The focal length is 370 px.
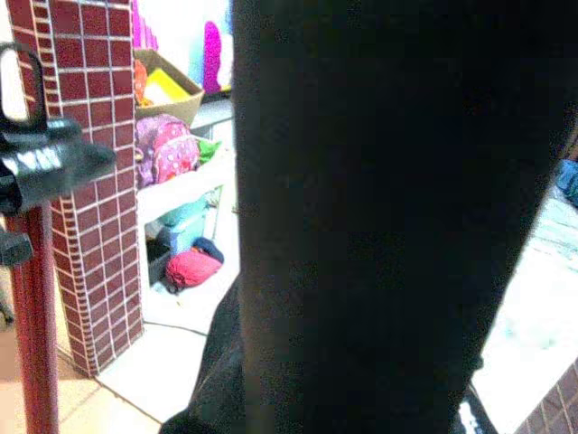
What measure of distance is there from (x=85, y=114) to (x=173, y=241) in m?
0.63

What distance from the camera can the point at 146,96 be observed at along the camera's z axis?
1.14 m

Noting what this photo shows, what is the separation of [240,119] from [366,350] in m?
0.05

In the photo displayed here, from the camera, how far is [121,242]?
0.85m

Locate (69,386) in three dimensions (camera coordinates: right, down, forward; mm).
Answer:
(-523, 411, 882)

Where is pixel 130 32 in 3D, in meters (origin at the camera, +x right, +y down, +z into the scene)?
(-0.295, -0.341, 0.685)

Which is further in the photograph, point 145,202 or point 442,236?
point 145,202

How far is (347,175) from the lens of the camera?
0.226 feet

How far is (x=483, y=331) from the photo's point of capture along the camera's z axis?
0.08 m

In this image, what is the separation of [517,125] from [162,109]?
1141mm

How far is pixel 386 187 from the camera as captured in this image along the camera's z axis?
0.07 m

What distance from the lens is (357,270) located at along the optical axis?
0.07 metres

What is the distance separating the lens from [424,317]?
7.4cm

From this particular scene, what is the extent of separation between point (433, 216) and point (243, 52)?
0.05 metres

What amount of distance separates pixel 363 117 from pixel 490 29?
25 millimetres

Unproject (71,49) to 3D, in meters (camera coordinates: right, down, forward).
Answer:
(-0.350, -0.267, 0.593)

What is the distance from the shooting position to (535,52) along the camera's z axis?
0.203 feet

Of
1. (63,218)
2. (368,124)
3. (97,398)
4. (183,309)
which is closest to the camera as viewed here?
(368,124)

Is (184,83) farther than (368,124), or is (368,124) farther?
(184,83)

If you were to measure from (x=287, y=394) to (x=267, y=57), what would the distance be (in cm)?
6.7

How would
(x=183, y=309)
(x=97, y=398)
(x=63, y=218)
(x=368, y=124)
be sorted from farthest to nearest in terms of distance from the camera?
(x=183, y=309), (x=97, y=398), (x=63, y=218), (x=368, y=124)

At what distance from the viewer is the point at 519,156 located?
67 millimetres

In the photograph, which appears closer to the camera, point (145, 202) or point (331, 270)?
point (331, 270)
